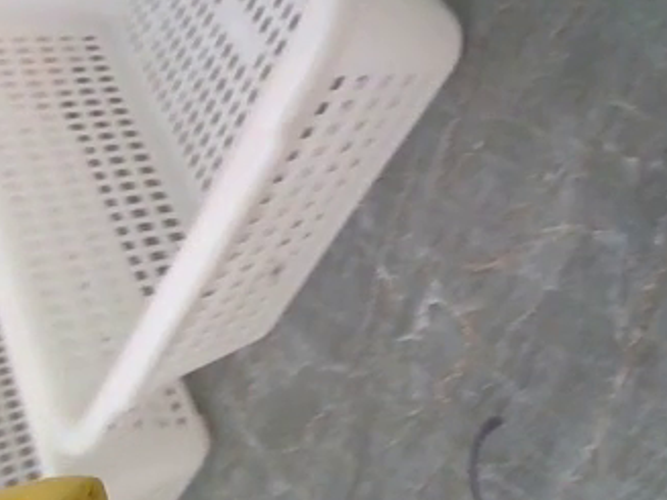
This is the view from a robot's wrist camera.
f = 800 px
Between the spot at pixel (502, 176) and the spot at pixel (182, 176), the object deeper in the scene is the spot at pixel (182, 176).
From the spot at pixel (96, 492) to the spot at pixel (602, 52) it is 228 millimetres.
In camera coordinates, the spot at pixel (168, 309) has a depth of 282 millimetres.
